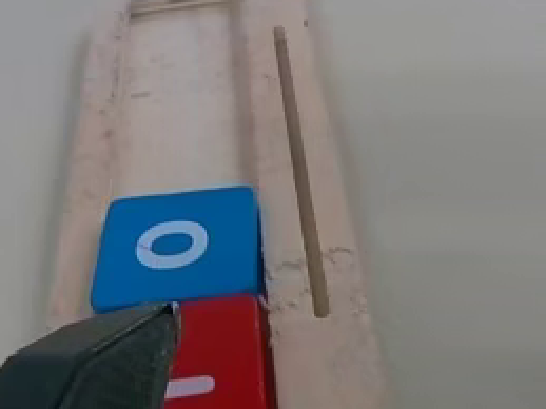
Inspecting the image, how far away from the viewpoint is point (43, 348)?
0.261 feet

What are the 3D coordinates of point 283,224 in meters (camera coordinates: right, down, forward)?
(0.003, 0.005, 0.192)

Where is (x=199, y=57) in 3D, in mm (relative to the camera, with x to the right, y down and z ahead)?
(-21, -43, 260)

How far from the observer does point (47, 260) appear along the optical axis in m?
0.210

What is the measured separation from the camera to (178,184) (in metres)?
0.216

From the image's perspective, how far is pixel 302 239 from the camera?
188 mm

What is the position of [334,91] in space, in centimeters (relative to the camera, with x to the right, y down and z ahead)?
(1.8, -3.2, 24.0)

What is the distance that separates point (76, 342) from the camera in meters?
0.082

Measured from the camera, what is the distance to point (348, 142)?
0.223 m

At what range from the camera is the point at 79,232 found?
20.2 centimetres

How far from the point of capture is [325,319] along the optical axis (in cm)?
16.8

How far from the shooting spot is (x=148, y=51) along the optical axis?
0.267m

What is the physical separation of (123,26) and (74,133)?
0.154ft
